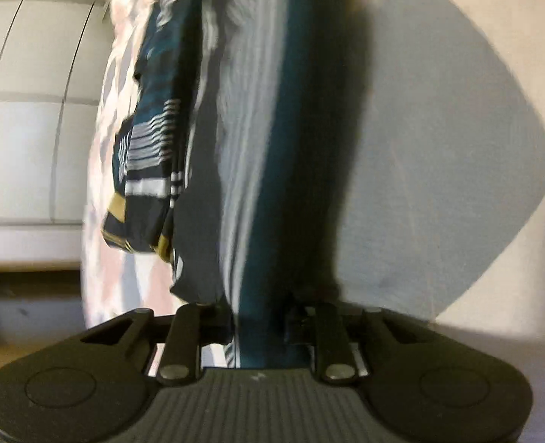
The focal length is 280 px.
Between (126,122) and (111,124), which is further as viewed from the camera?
(111,124)

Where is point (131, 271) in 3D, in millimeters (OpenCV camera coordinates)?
(-238, 85, 432)

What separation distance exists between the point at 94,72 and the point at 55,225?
1.158 m

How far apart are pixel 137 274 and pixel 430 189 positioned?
1.429 feet

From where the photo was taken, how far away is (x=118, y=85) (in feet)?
2.054

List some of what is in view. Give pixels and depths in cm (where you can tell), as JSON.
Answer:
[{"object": "checked bedspread", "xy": [434, 170], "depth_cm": 7.9}, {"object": "mustard band", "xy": [117, 208]}, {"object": "dark garment", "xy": [256, 170]}]

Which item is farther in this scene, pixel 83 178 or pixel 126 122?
pixel 83 178

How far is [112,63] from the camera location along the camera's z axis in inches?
30.04

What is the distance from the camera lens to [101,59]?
1.522 meters

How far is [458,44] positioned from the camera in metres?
0.066

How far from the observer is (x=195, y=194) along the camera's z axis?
0.667 feet

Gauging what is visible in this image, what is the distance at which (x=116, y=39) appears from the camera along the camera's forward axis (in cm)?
75.7

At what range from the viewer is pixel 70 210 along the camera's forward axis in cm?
166.3

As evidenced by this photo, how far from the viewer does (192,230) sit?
0.204 m

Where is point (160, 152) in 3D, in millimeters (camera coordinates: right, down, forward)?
(-123, -77, 288)

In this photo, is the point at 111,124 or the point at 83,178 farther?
the point at 83,178

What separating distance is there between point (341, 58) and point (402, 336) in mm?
111

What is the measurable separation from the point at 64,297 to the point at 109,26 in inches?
116.72
